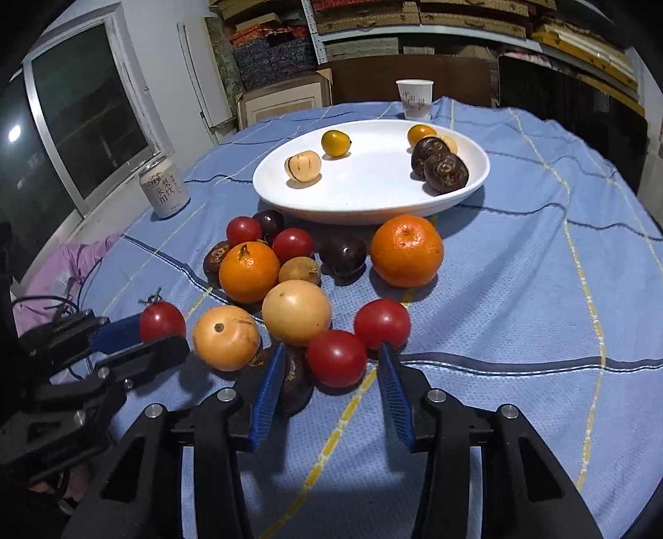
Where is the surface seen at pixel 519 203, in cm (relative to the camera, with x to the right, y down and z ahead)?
(19.2, -8.2, 20.2)

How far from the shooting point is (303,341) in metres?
0.139

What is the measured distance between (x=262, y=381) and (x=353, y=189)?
8.52 inches

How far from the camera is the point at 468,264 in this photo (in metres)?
0.169

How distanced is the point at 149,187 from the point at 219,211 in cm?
14.5

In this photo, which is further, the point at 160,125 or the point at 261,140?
the point at 160,125

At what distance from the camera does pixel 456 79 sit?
82.6cm

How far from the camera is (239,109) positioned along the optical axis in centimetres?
128.0

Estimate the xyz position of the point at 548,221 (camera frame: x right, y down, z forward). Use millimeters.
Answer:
(195, -56, 164)

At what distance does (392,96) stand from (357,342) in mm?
1351

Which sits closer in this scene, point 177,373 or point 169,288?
point 177,373

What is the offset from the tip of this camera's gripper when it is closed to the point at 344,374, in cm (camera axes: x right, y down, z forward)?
(0.5, 0.8, -1.1)

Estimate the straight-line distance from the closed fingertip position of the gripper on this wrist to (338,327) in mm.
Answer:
32

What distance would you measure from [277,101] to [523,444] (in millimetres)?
1628

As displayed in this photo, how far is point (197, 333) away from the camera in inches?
5.64

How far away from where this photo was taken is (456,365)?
124 millimetres

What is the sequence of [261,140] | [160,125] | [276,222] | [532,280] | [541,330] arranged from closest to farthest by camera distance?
1. [541,330]
2. [532,280]
3. [276,222]
4. [261,140]
5. [160,125]

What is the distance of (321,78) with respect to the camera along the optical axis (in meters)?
1.033

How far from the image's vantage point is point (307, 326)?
5.36 inches

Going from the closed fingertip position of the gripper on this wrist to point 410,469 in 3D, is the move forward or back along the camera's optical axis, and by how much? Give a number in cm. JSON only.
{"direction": "back", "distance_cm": 3.5}

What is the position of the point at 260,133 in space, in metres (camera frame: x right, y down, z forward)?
(-0.176, -0.363, 0.529)

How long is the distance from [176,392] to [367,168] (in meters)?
0.293

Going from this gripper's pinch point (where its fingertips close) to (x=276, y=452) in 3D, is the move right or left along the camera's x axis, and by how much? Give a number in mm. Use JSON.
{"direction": "left", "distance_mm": 32}

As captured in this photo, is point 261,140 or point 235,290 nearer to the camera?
point 235,290

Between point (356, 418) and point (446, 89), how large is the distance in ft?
4.523

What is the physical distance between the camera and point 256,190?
0.222 metres

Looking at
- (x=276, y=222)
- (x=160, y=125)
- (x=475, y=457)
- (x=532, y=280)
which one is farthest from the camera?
(x=160, y=125)
